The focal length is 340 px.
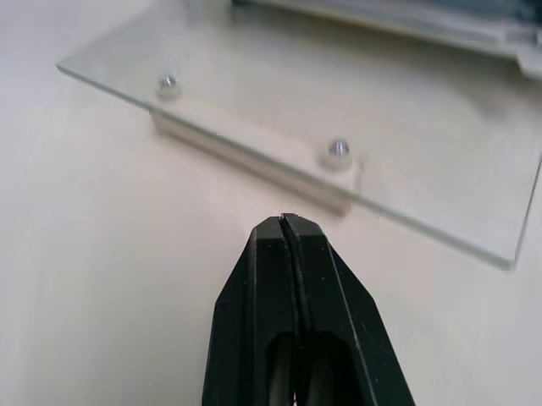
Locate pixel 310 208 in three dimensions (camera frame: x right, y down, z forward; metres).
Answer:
(0.020, 0.003, 0.153)

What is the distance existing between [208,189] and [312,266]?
0.356 feet

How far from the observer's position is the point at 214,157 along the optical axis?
17.8 centimetres

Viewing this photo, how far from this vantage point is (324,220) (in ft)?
0.487

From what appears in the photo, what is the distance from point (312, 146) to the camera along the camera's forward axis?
169 mm

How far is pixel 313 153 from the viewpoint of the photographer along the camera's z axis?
16.4cm

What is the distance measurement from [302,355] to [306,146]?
123mm

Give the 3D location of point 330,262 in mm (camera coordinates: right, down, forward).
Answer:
(13, 12, 68)

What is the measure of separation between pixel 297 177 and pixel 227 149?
0.043 m

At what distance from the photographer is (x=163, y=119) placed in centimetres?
19.3

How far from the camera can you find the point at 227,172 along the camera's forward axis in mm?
171

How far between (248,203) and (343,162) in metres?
0.048

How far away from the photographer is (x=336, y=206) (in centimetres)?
15.4

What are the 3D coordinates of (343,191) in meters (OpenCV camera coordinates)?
(0.035, -0.005, 0.150)

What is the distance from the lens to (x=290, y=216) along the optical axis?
0.297 ft

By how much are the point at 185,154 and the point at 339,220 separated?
9.0 cm

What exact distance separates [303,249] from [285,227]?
0.51 inches

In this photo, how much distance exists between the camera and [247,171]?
0.169 metres
